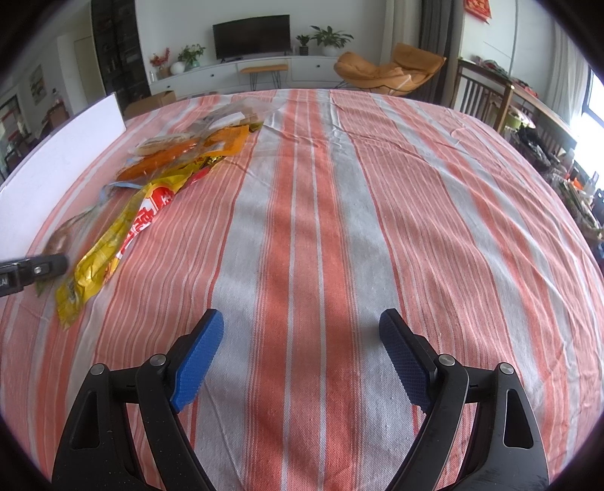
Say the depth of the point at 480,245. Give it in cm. 14.2 cm
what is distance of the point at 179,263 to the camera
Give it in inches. 5.5 in
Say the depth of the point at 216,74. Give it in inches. 74.0 in
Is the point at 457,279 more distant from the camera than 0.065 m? yes
